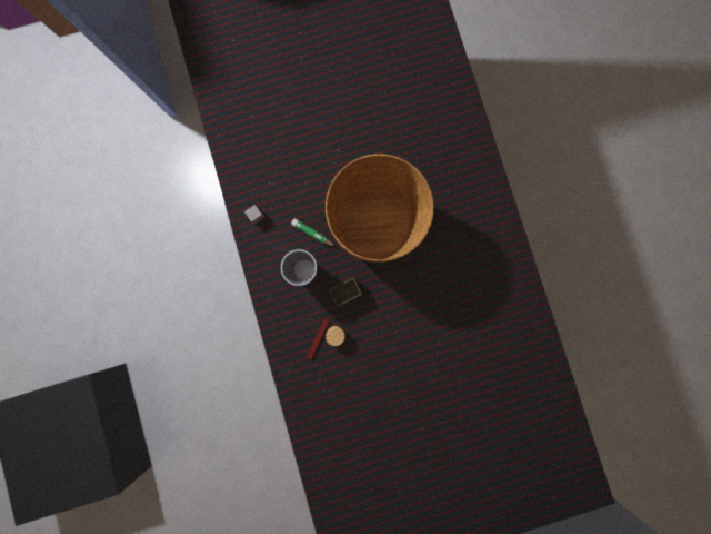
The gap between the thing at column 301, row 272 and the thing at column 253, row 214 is 0.145 m.
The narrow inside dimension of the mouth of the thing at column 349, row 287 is 0.043 m.
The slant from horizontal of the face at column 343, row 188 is 81°.
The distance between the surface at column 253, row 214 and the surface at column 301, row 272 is 0.196 m.
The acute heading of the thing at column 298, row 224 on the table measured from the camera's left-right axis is 31°.
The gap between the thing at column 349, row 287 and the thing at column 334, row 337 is 0.053 m.
